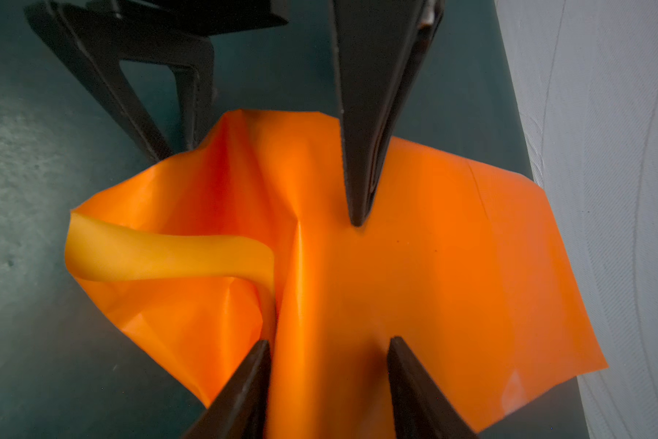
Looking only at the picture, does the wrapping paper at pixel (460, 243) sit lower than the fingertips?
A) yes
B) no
B
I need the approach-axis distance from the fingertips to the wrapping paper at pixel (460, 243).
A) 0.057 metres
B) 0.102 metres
A
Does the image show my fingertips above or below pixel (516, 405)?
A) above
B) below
A
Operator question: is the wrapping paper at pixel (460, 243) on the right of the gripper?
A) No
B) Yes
B
